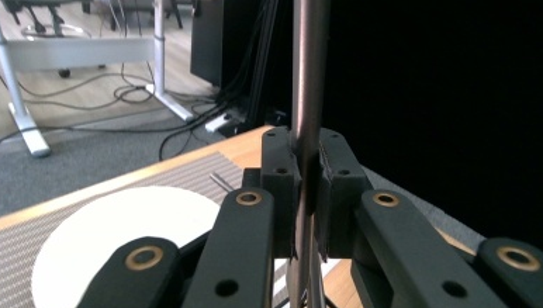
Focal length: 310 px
the slim grey metal utensil handle near (304, 94) z-depth:
0.084 m
point (497, 194) z-depth:
0.739 m
point (350, 72) z-depth:
0.961 m
point (76, 97) z-depth:
1.911 m
